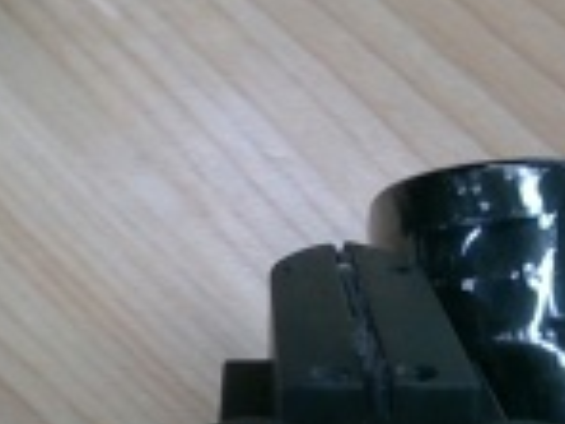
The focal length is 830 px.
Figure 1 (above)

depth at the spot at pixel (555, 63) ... 16 centimeters
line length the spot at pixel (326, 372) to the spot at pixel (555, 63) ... 10 centimeters
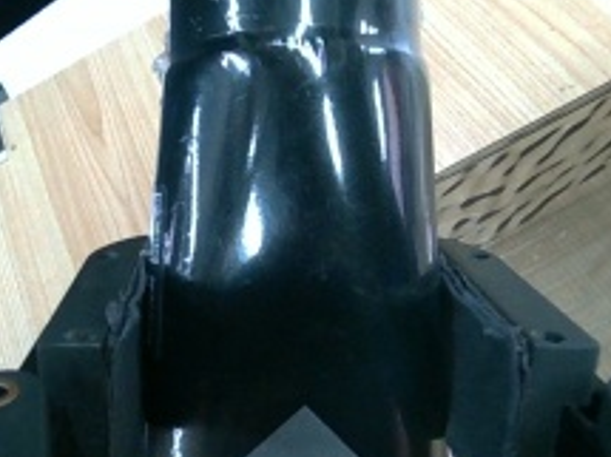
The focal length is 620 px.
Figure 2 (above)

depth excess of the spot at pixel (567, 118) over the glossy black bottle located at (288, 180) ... 13 centimeters
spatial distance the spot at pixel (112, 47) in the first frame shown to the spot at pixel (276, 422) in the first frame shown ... 11 centimeters
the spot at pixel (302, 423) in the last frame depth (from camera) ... 8 centimeters
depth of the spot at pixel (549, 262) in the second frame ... 27 centimeters
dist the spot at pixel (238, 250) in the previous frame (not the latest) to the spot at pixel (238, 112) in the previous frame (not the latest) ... 3 centimeters
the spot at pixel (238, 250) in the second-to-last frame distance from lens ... 14 centimeters
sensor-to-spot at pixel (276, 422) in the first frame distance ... 7 centimeters
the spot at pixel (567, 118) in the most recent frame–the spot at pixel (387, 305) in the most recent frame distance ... 15 centimeters
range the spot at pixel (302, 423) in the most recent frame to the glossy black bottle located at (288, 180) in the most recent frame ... 3 centimeters
